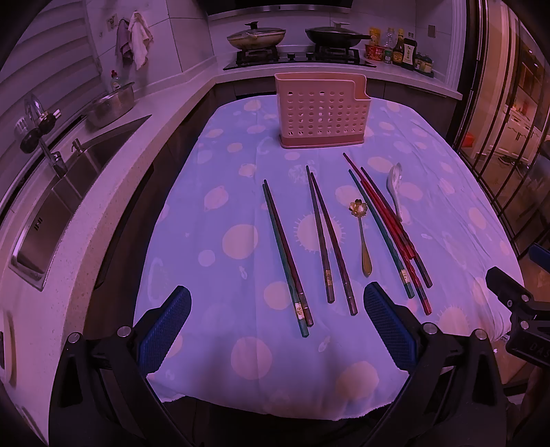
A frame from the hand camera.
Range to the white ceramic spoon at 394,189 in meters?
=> 0.318
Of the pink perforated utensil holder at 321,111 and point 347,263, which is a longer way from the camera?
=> pink perforated utensil holder at 321,111
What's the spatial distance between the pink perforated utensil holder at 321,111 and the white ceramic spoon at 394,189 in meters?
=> 0.191
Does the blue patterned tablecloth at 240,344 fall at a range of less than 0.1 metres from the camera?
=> No.
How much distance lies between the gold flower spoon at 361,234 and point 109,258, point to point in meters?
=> 0.397
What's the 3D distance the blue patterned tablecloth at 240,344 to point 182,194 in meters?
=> 0.268
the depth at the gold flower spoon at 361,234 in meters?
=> 0.277
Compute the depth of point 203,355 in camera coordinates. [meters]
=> 0.193
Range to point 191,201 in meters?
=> 0.337
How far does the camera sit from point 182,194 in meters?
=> 0.351
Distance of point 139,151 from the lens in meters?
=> 0.366
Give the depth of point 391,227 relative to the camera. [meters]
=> 0.275
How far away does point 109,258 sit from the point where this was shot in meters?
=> 0.268
